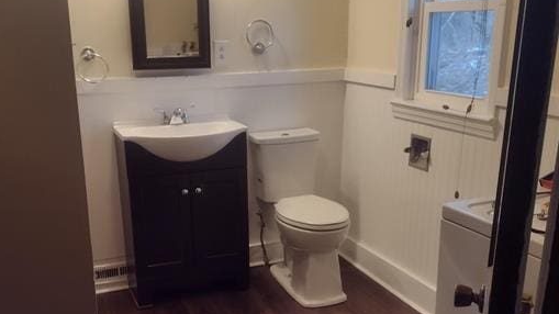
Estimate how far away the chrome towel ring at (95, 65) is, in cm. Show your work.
Edge pixels: (90, 46), (90, 83)
Real size ≈ 18.5 cm
Size in pixels = 83 − 46 = 37 px
Focal length ≈ 610 px
Depth = focal length × real size / size in pixels = 610 × 18.5 / 37 = 305.0 cm
